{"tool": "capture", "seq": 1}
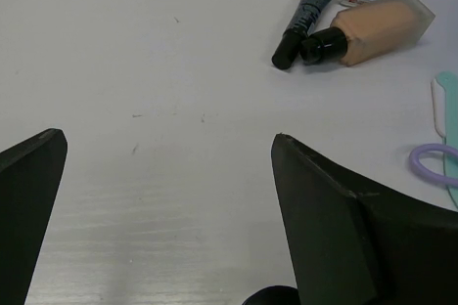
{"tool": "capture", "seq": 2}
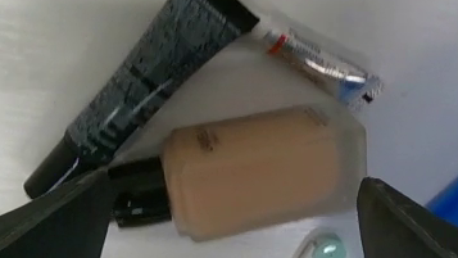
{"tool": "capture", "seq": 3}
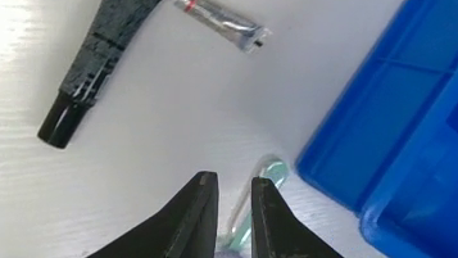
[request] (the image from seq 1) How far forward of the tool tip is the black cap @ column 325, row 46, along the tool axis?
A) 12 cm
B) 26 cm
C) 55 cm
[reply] A
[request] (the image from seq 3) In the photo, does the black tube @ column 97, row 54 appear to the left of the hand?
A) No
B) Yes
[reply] B
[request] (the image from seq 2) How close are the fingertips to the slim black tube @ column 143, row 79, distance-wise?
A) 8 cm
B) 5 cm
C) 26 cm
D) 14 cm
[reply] B
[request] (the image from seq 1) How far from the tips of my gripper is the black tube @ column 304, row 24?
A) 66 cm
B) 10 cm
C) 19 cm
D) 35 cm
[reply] C
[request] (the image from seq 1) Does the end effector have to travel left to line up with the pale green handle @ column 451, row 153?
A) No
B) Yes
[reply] A
